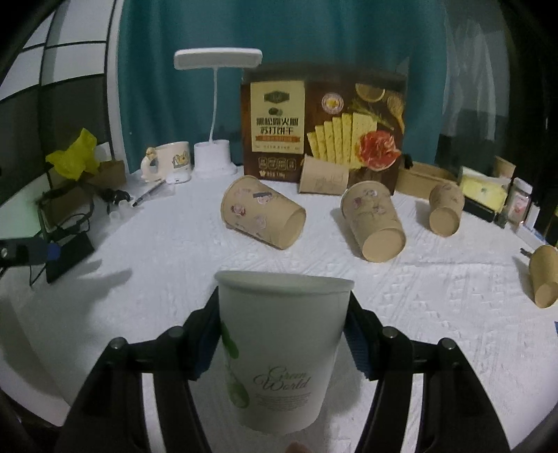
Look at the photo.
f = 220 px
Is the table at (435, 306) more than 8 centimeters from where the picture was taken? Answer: Yes.
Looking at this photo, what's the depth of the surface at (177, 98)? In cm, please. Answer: 47.8 centimeters.
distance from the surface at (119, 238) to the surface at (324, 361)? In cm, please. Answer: 33.1 centimeters.
